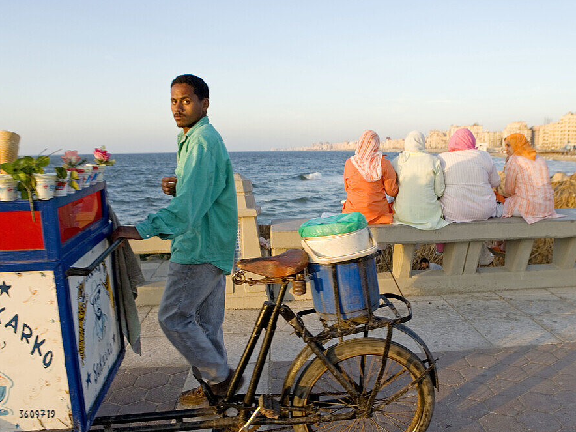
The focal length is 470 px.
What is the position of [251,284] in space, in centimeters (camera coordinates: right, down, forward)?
(-18, 34, 235)

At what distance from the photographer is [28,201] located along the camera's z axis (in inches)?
81.6

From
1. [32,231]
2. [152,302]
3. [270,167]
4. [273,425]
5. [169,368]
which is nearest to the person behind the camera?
[32,231]

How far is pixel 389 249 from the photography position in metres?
6.10

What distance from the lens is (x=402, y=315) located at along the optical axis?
14.8 feet

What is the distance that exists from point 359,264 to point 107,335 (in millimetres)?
1495

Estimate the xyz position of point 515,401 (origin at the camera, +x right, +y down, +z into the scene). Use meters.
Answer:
(1.53, 1.25, 3.10)

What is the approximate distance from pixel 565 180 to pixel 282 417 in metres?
10.1

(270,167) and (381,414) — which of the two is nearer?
(381,414)

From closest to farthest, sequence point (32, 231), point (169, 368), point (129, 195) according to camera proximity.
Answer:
point (32, 231), point (169, 368), point (129, 195)

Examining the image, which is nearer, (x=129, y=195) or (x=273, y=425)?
(x=273, y=425)

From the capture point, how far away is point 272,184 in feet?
152

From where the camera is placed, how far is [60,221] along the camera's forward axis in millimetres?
2127

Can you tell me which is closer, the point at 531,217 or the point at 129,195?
the point at 531,217

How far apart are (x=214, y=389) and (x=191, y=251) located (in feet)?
2.78

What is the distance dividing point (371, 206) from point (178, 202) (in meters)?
2.95

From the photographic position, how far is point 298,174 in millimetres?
58368

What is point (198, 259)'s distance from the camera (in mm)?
2691

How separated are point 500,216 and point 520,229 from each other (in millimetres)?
256

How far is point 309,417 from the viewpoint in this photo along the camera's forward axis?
2449 millimetres

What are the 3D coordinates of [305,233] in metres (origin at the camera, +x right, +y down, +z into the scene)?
(0.09, 0.09, 2.36)

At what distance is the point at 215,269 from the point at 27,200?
3.47ft

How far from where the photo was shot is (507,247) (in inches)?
207
